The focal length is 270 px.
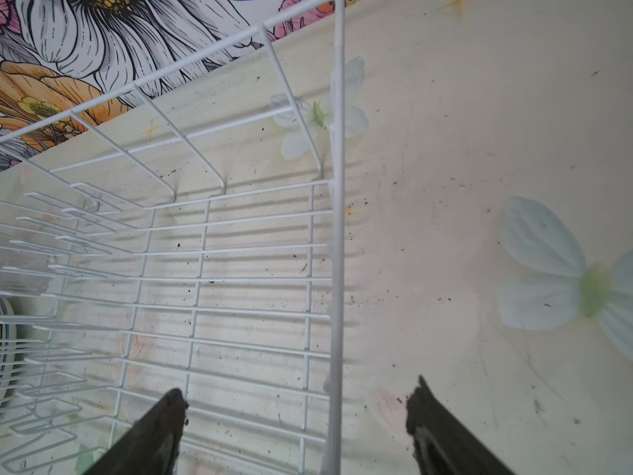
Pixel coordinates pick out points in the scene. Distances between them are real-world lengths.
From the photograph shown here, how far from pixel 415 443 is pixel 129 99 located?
52.7 centimetres

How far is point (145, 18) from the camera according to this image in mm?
307

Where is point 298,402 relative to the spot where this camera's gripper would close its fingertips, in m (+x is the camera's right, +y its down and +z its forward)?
(-0.007, 0.069, 0.116)

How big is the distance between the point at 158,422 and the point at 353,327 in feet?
0.521

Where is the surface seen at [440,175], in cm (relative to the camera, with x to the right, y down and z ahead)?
(9.5, -4.5, 21.9)

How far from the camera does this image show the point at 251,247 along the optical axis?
0.257 metres

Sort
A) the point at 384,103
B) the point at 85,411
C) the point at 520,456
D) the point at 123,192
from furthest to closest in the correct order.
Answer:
the point at 123,192 → the point at 85,411 → the point at 384,103 → the point at 520,456

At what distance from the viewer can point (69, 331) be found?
32.0 cm

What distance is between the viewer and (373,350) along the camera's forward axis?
20.1 centimetres

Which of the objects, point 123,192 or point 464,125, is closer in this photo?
point 464,125

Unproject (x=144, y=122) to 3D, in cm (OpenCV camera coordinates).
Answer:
(-25.2, -15.5, 37.5)

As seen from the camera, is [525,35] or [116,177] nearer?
[525,35]

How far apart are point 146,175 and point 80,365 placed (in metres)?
0.238

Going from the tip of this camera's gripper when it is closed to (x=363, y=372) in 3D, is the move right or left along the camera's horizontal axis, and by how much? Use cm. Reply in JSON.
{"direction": "right", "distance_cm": 4.3}

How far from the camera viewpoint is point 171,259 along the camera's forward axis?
0.291m

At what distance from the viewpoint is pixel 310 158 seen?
26.4cm

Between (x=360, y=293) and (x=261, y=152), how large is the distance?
0.174 metres

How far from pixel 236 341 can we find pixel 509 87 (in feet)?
0.972

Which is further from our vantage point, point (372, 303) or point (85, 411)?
point (85, 411)

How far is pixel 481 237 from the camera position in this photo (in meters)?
0.199

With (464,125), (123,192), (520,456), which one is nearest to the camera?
(520,456)

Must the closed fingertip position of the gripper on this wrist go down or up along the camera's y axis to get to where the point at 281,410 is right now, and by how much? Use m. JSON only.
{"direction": "down", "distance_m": 0.077}

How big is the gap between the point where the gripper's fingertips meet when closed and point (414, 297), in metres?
0.137

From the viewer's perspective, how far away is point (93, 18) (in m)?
0.301

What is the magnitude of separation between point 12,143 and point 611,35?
82.4cm

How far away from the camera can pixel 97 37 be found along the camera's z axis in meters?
0.319

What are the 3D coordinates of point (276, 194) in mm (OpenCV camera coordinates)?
(-42, -39, 266)
